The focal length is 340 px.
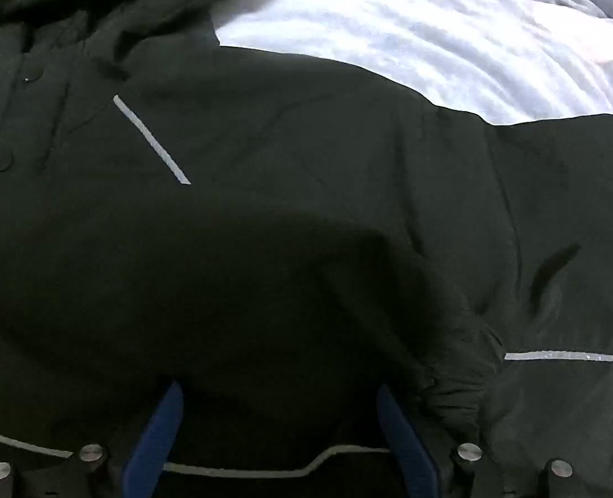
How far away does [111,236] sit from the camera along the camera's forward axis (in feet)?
0.385

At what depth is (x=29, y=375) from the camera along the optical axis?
97 mm

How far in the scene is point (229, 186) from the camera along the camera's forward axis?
0.133 meters

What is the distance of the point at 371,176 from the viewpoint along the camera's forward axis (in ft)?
0.463

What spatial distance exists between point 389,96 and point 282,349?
13.4 cm

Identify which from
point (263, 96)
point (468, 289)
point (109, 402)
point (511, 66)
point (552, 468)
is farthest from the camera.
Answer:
point (511, 66)

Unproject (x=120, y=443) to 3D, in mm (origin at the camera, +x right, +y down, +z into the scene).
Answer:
(-46, 47, 66)

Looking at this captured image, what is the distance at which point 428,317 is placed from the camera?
110 millimetres

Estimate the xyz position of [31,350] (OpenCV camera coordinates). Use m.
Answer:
(-0.110, 0.037, 0.101)

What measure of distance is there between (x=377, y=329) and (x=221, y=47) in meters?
0.173

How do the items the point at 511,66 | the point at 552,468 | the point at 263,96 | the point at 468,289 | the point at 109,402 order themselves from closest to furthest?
1. the point at 552,468
2. the point at 109,402
3. the point at 468,289
4. the point at 263,96
5. the point at 511,66

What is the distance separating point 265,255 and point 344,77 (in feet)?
0.364

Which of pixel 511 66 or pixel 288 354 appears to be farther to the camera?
pixel 511 66

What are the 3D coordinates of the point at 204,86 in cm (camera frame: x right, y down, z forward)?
(-4.9, -8.3, 15.5)

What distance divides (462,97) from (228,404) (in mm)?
224

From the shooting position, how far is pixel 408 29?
22.9 cm

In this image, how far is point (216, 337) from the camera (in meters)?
0.111

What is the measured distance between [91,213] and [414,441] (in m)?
0.142

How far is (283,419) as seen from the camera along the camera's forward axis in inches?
4.15

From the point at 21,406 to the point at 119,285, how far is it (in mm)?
69

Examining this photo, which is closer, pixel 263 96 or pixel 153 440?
pixel 153 440

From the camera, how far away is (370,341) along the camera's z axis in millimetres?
113

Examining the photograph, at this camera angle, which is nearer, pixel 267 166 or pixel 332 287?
pixel 332 287
